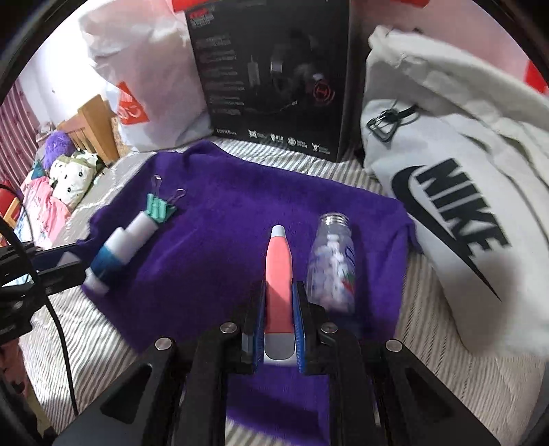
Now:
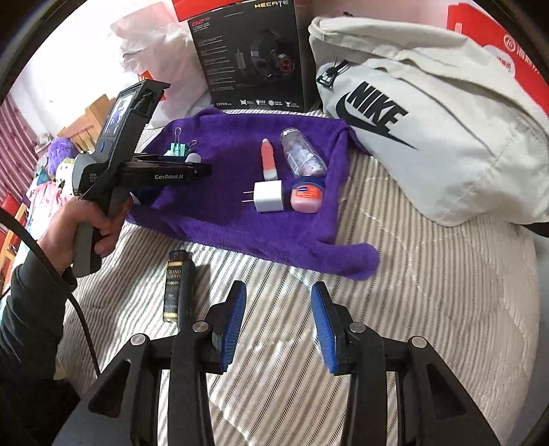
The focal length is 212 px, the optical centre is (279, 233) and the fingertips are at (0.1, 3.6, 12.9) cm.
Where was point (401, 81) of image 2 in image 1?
[508, 180]
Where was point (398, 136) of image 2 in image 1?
[483, 271]
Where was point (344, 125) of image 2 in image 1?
[404, 215]
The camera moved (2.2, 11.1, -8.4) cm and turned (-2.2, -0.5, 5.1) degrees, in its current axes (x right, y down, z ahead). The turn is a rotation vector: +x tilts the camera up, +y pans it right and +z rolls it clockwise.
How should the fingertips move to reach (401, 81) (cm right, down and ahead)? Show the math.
In image 1: (508, 180)
Lens distortion: too large to triangulate
Estimated depth ≈ 15.3 cm
Right of the camera ≈ 13.1 cm
Down from the camera ≈ -16.3 cm
From the fingertips = (right, down, depth) - fingertips = (13.1, -16.3, 15.3) - (0.1, 3.6, 12.9) = (13.0, -19.9, 2.4) cm
Between the fingers? no
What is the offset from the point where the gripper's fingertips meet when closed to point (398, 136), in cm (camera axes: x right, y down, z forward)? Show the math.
In image 1: (483, 271)
Lens distortion: too large to triangulate
Estimated depth ≈ 17.8 cm
Right of the camera ≈ 12.5 cm
Down from the camera ≈ -10.1 cm
From the fingertips = (right, down, depth) - fingertips = (12.5, -10.1, 17.8) - (0.1, 3.6, 12.9) = (12.4, -13.7, 4.9) cm
Between the fingers? no
